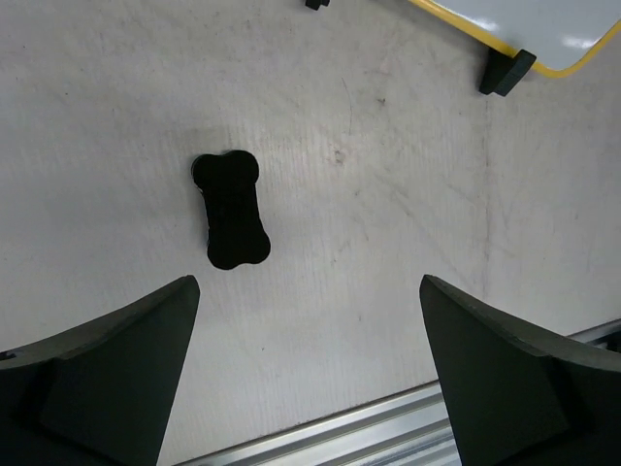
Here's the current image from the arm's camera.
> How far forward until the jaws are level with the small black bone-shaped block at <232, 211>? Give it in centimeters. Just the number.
7.8
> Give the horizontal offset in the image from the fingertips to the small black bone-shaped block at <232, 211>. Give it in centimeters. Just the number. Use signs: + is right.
-4.7
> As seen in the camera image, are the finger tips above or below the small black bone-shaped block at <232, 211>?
below
